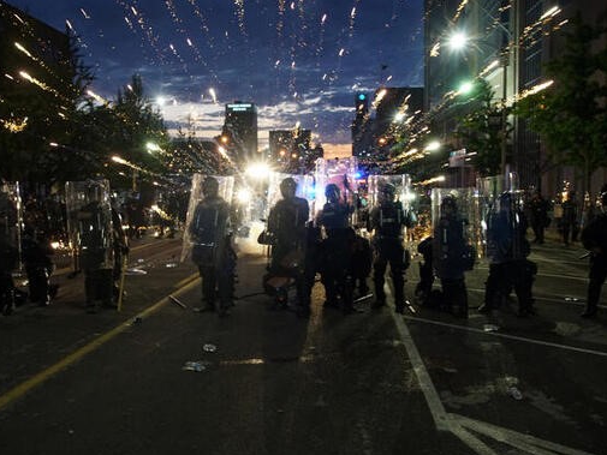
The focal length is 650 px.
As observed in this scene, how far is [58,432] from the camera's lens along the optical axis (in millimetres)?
4545

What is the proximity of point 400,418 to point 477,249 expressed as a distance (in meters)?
7.85

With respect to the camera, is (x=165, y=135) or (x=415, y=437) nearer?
(x=415, y=437)

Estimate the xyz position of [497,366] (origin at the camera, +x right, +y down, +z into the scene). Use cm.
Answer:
(194, 140, 658)

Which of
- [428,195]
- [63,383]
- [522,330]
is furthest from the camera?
[428,195]

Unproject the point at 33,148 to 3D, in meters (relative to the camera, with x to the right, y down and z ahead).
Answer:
(-10.21, -2.99, 23.89)

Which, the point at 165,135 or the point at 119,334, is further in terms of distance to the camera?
the point at 165,135

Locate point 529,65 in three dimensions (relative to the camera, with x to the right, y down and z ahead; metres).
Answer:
(14.17, -10.20, 41.28)

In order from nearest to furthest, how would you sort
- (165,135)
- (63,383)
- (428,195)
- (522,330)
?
(63,383), (522,330), (428,195), (165,135)

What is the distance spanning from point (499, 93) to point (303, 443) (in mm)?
46683

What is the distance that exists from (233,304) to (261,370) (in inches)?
141

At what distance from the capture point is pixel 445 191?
1073 centimetres

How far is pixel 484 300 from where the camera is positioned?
9823mm

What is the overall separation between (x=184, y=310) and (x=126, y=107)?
81.1ft

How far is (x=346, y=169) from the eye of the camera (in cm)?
1677

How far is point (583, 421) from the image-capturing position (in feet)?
16.4

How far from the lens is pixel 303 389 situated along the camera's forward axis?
18.6 feet

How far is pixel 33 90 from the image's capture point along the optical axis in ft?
75.3

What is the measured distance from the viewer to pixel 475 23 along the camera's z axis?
5405 centimetres

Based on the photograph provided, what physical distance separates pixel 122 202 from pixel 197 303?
18379 millimetres

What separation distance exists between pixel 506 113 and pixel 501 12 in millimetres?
21437

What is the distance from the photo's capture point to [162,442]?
4.40 m

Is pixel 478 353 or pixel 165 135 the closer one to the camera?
pixel 478 353
